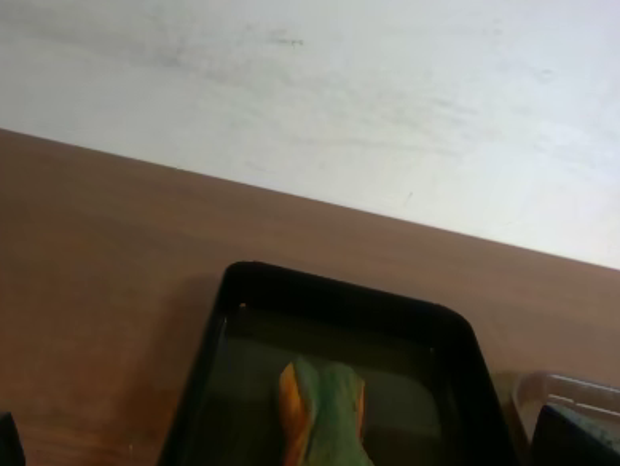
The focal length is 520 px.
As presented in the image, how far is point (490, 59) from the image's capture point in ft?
1.84

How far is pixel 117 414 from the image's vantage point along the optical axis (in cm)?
28.9

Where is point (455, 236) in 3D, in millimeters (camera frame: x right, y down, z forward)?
(175, 5, 643)

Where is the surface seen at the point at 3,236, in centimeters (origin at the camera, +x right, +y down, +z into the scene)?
(-25.3, 0.3, 41.1)

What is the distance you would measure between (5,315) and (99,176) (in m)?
0.24

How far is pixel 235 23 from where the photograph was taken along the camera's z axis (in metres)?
0.55

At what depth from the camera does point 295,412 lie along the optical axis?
299 mm

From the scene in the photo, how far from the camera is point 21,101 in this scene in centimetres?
58.0

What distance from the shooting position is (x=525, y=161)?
0.61m

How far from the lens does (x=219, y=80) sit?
1.875 ft

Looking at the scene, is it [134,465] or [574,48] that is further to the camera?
[574,48]

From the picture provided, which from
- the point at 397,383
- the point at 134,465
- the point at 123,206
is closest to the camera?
the point at 134,465

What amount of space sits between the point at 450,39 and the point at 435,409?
15.01 inches

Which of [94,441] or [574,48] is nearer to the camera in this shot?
[94,441]

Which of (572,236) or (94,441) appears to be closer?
(94,441)

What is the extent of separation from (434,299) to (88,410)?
1.070ft

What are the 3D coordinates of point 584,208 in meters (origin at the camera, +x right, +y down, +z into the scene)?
(0.327, -0.029, 0.638)

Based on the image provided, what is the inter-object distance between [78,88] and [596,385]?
585mm

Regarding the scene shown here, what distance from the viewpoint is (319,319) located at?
40.4 cm

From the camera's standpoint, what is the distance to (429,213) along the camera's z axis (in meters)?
0.64

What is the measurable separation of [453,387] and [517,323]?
0.15 metres

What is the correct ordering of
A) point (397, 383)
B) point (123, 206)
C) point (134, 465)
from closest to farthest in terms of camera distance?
point (134, 465)
point (397, 383)
point (123, 206)

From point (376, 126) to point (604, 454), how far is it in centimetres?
54.1
